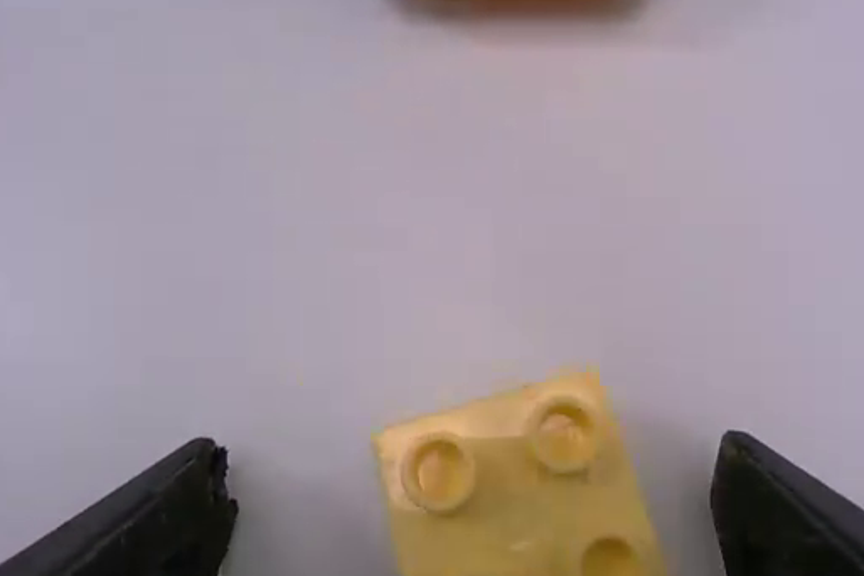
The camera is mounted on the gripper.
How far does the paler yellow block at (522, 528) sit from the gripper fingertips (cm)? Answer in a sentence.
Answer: The paler yellow block at (522, 528) lies roughly 1.4 centimetres from the fingertips.
